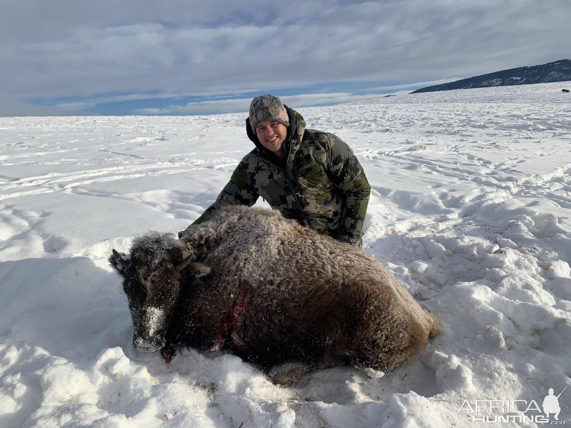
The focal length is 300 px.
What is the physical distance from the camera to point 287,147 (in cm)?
352

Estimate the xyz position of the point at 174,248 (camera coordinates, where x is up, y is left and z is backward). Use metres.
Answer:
(-0.31, 1.02, -2.80)

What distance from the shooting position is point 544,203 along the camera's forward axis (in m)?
5.18

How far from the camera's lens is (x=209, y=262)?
115 inches

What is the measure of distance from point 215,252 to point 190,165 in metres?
6.79

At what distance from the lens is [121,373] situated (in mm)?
2371

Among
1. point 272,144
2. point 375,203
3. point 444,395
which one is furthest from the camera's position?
point 375,203

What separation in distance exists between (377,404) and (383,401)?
31 centimetres

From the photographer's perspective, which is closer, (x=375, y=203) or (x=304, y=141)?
(x=304, y=141)

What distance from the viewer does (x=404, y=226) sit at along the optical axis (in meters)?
5.27

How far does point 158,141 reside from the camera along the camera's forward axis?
44.7 ft

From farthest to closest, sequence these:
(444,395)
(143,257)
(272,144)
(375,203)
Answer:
(375,203) → (272,144) → (143,257) → (444,395)

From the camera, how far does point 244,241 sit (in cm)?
293

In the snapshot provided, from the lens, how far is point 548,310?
8.97 ft

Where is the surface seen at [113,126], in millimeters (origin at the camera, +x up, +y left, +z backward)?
(5751, 11311, -20000)

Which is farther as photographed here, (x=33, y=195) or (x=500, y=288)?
(x=33, y=195)

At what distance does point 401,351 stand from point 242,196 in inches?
96.3

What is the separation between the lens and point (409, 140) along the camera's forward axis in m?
13.5

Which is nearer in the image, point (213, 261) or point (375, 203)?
point (213, 261)

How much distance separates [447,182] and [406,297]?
538 centimetres

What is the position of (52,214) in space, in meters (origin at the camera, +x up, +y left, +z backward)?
(-0.01, 4.09, -5.34)

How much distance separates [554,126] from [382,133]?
7.54m

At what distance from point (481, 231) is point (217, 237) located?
157 inches
